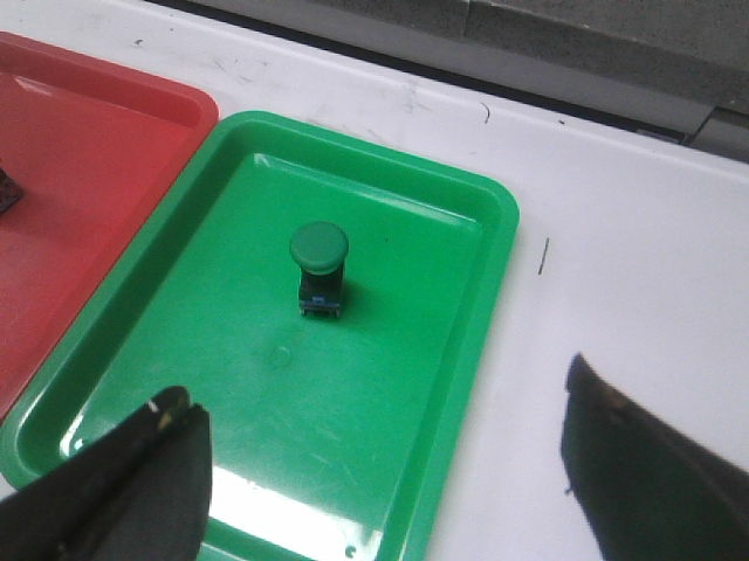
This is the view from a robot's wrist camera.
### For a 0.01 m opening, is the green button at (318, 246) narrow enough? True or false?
False

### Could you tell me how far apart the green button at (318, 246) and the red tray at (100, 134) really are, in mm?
Approximately 264 mm

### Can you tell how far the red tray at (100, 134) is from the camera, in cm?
Approximately 50.3 cm

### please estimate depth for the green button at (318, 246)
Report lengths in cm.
Approximately 36.6 cm

